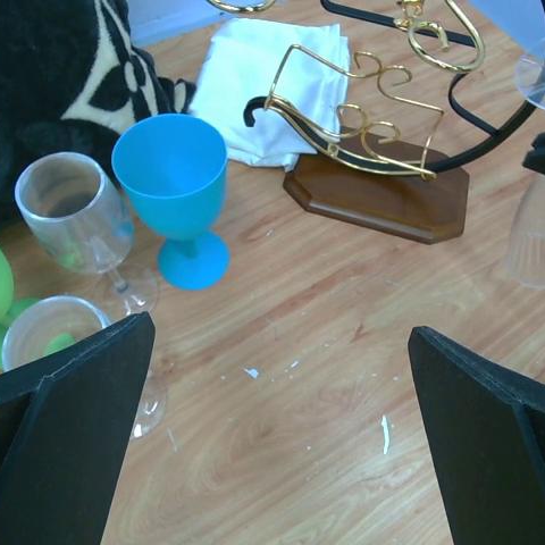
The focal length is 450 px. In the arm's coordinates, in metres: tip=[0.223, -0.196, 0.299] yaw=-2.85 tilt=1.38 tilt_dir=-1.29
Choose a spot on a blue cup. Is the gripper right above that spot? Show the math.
Blue cup: at (169, 159)
Where the gripper would land: (260, 450)
Offset right in the picture ≈ -0.092 m
Offset up in the picture ≈ 0.212 m
Picture right, in the arm's axes = (cos(yaw), sin(yaw)) = (cos(-2.85), sin(-2.85)) = (-0.958, -0.287)
Picture up, in the arm's axes = (-sin(yaw), cos(yaw)) = (0.287, -0.958)
Move = offset right × picture right + offset up × picture up = -0.092 × (-0.958, -0.287) + 0.212 × (0.287, -0.958) = (0.149, -0.177) m
Target = tip + move = (0.223, -0.196) + (0.149, -0.177) = (0.372, -0.373) m
Length of the move = √(0.149² + (-0.177)²) = 0.231 m
Lined up (within 0.02 m)? 0.231 ≥ 0.02, so no
